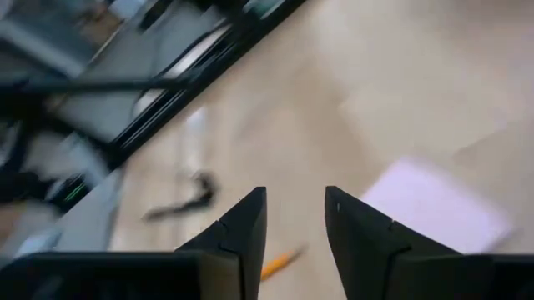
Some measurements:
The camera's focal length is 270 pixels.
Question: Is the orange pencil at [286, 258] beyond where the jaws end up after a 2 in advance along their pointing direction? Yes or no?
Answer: Yes

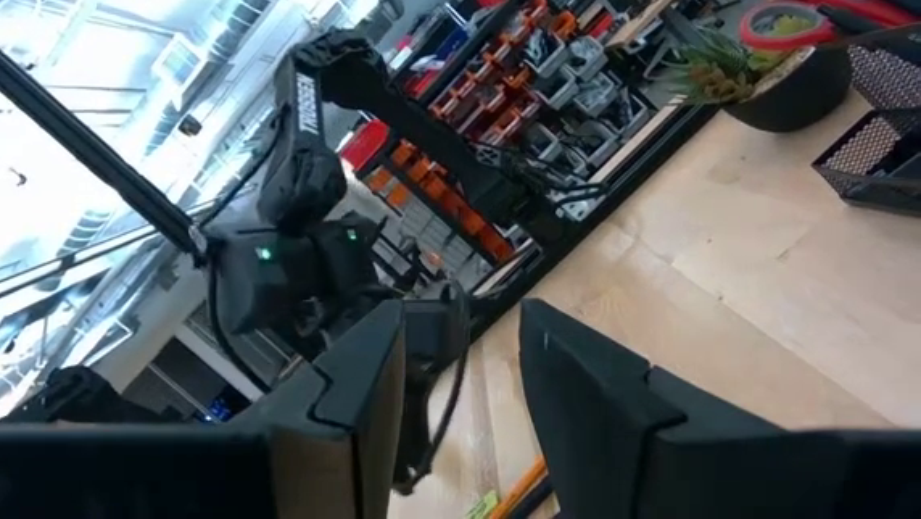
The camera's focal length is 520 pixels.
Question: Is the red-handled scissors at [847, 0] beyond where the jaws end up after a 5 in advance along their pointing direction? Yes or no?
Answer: Yes

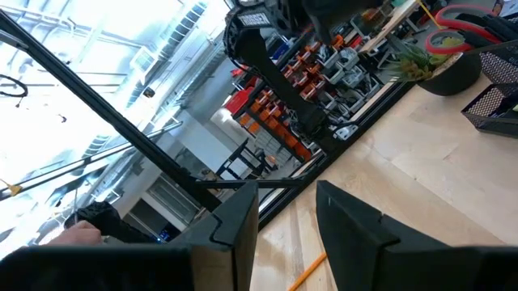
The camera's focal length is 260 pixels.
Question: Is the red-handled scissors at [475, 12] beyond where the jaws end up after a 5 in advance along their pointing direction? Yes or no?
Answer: Yes

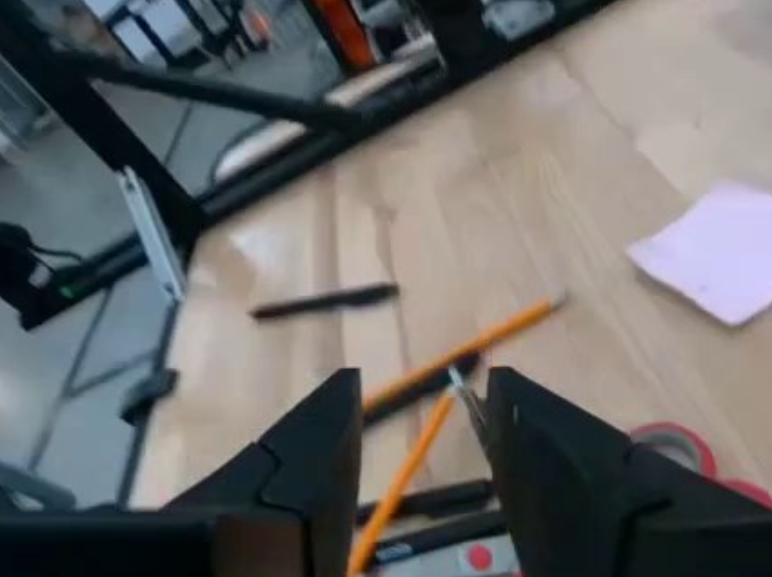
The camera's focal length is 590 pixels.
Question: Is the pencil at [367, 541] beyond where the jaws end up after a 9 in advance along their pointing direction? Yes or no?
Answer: No

